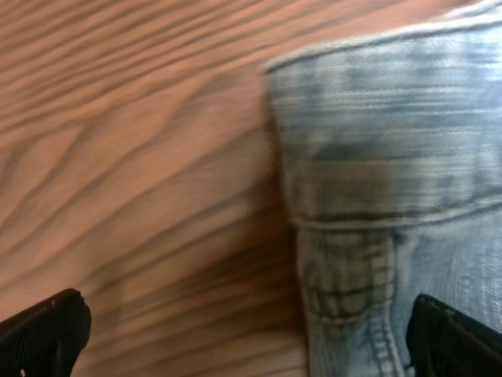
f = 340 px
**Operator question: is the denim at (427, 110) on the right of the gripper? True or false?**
True

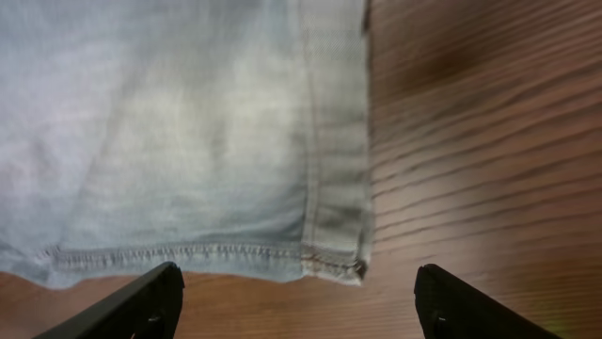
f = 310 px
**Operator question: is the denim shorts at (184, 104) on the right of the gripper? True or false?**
False

